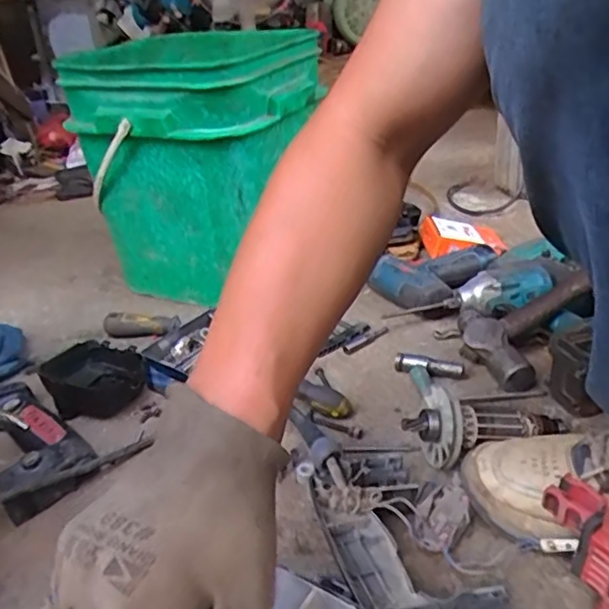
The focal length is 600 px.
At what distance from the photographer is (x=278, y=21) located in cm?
239.2

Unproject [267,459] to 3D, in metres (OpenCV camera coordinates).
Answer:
(-0.017, 0.070, 0.268)

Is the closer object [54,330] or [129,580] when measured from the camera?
[129,580]

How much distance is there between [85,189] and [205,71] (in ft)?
2.989

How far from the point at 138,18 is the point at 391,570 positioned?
249.4 centimetres

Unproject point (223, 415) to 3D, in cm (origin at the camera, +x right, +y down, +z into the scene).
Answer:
(-3.6, 5.0, 26.9)

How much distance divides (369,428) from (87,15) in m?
1.954

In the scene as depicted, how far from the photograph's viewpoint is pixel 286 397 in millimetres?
292

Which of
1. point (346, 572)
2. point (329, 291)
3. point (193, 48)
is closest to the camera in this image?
point (329, 291)

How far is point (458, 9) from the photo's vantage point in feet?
1.036

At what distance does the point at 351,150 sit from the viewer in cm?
35.5

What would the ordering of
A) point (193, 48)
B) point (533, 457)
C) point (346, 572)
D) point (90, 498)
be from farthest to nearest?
point (193, 48), point (90, 498), point (533, 457), point (346, 572)

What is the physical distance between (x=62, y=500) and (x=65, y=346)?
304 millimetres

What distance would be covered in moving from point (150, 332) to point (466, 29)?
0.612 metres

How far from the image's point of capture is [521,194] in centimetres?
111.4

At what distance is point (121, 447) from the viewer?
619 millimetres

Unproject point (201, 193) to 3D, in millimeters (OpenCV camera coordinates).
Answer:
(-133, -144, 773)

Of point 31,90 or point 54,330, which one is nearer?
point 54,330

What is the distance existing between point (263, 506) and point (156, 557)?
0.054 meters

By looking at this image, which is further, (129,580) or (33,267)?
(33,267)

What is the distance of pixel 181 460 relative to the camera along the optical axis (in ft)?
0.858

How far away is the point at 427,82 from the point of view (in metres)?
0.336

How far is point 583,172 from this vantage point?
0.914 ft
